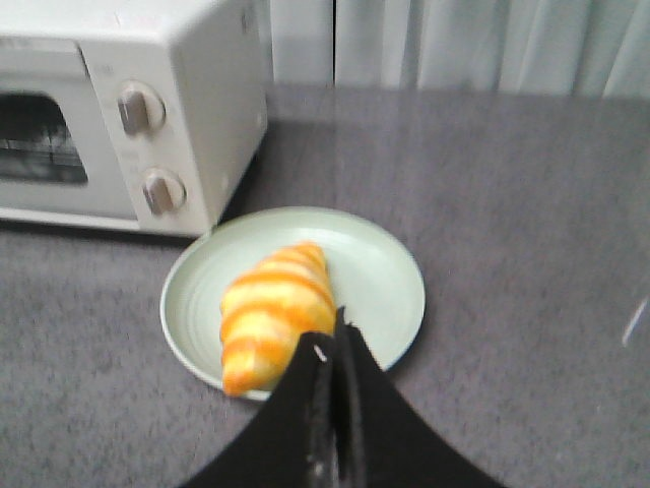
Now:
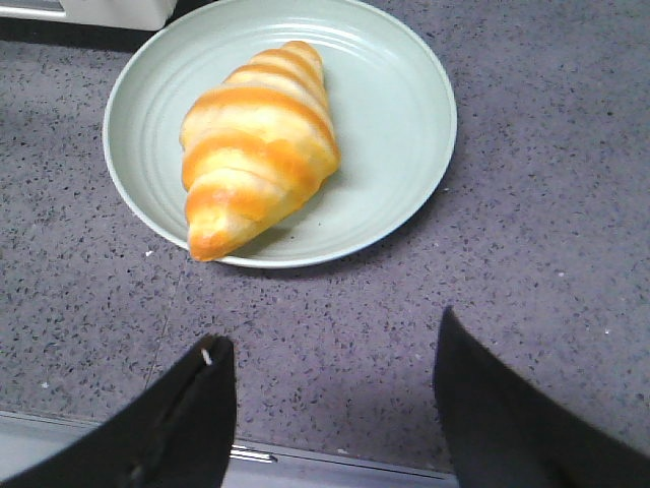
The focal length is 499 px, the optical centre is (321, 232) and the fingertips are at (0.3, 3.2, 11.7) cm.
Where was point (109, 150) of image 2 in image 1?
[164, 315]
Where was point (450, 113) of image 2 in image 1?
[419, 289]
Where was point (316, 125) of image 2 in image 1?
[321, 296]
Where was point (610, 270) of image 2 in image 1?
[557, 409]
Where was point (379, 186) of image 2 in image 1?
[369, 342]
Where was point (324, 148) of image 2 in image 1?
[326, 312]
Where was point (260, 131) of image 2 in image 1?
[280, 300]
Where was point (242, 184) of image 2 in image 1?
[266, 336]
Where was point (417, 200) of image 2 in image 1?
[400, 351]
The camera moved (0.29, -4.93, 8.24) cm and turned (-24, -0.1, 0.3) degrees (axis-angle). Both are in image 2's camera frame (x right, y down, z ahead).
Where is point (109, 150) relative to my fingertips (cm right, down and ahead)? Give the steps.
Match in image 1: (164, 315)
Lens distortion: small
With the camera's turn undone = (164, 315) rotated by (24, 0.1, -0.3) degrees = (162, 103)
Shift in x = 162 − 109 = 53 px
Pixels from centre = 162 − 321 = -159 px
Depth = (focal length × move right − pixels from centre × move ahead) ÷ shift = (499 × 0.29 − (-159) × 8.24) ÷ 53 = (144.71 − (-1310.16)) ÷ 53 = 1454.87 ÷ 53 = 27.5 cm
Right of the camera = (x − centre x) × depth ÷ focal length = (109 − 321) × 27.5 ÷ 499 = -11.7 cm
Down from the camera = (y − centre y) × depth ÷ focal length = (150 − 232) × 27.5 ÷ 499 = -4.5 cm
Offset = (right, down, depth) − fingertips = (-11.7, -4.5, 27.5) − (0.3, 3.2, 11.7) = (-12.0, -7.7, 15.8) cm
If I closed now, would that point be between the fingertips? no
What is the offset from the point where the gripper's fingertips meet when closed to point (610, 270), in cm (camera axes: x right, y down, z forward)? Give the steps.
Match in image 1: (557, 409)
Lens distortion: small
With the camera's turn undone = (557, 409) rotated by (24, 0.1, -0.3) degrees = (546, 192)
Shift in y = 192 − 270 = -78 px
Pixels from centre = 192 − 232 = -40 px
Depth = (focal length × move down − pixels from centre × move ahead) ÷ shift = (499 × (-4.93) − (-40) × 8.24) ÷ (-78) = (-2460.07 − (-329.6)) ÷ (-78) = -2130.47 ÷ (-78) = 27.3 cm
Right of the camera ≈ 15.6 cm
Down from the camera ≈ 2.1 cm
Offset = (right, down, depth) − fingertips = (15.6, 2.1, 27.3) − (0.3, 3.2, 11.7) = (15.3, -1.1, 15.6) cm
If I closed now, would that point be between the fingertips? no
